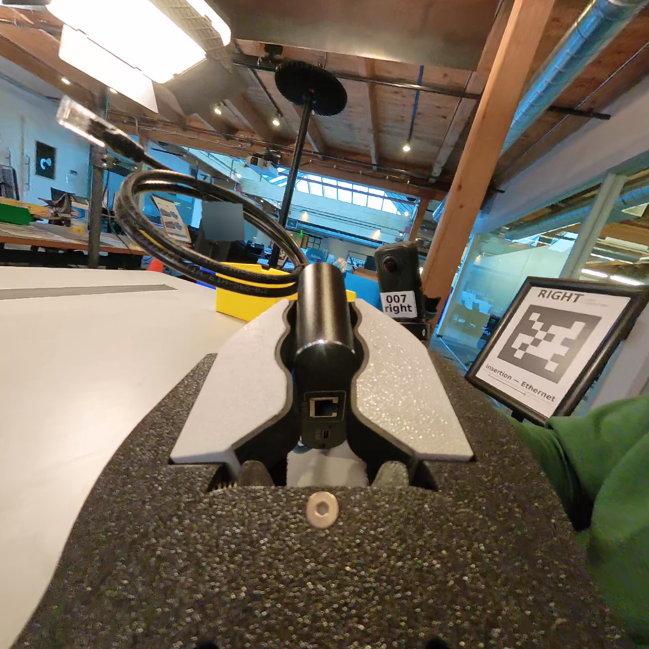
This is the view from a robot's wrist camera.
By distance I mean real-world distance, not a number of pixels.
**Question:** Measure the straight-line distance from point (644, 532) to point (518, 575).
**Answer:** around 32 centimeters

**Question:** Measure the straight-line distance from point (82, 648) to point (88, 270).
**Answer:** around 81 centimeters

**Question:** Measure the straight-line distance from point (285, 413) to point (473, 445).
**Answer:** around 5 centimeters

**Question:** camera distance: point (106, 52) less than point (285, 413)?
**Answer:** nope

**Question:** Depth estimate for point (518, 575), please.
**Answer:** around 4 centimeters

